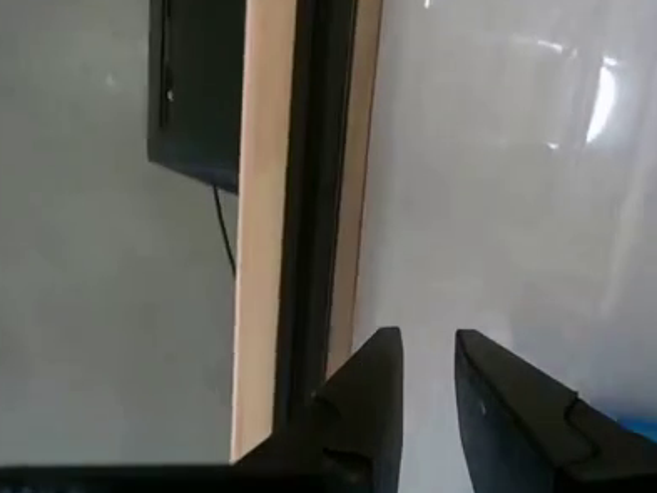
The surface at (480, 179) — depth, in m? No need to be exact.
approximately 0.21 m
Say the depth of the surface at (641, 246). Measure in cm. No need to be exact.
approximately 21 cm
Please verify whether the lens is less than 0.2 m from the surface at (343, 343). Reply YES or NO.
NO
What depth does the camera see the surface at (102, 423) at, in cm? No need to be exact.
approximately 127 cm
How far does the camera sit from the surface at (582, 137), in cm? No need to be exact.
approximately 20 cm
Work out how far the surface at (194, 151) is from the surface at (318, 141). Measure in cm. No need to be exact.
approximately 40 cm
